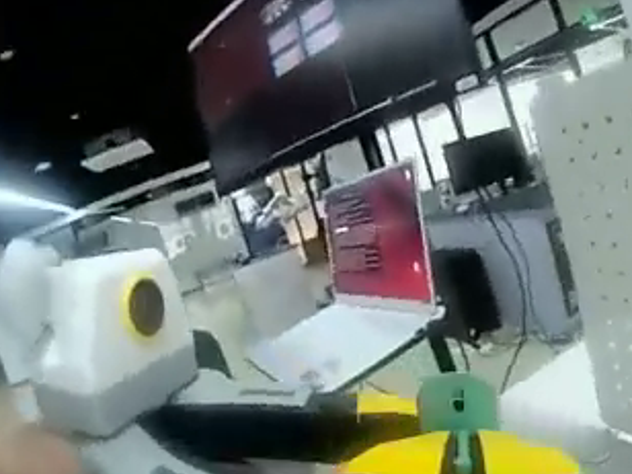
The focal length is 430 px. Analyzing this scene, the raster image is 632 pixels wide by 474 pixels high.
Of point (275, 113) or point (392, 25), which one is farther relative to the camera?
point (275, 113)

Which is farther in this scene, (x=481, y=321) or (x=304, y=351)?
(x=481, y=321)

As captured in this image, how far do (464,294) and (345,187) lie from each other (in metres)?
1.95

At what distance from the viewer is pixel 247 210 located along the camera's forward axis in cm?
571.7

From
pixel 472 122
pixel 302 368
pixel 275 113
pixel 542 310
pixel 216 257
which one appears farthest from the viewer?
pixel 216 257

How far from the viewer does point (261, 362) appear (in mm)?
788

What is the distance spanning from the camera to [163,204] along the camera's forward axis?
6.23 meters

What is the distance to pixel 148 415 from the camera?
16.9cm

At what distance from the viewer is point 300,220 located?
492.1 cm

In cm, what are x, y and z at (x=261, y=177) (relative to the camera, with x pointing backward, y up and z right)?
(-82.5, 11.1, -10.7)

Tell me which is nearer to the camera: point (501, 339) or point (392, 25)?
point (392, 25)

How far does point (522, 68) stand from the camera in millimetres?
4036

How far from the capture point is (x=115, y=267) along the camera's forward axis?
0.16m

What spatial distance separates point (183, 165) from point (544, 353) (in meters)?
5.23

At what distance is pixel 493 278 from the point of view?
254.4 cm

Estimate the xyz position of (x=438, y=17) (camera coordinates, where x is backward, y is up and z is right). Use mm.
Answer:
(-502, 289, 143)

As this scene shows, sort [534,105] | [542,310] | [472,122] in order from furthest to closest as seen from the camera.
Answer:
[472,122] > [542,310] > [534,105]

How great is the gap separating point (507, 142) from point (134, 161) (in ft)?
16.81

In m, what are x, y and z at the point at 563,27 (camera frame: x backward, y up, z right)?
(-3.226, 2.001, 2.164)

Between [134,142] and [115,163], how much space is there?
40.1 cm

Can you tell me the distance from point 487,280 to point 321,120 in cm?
221.8

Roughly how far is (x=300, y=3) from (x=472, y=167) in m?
2.37

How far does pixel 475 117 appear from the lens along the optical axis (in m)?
4.99
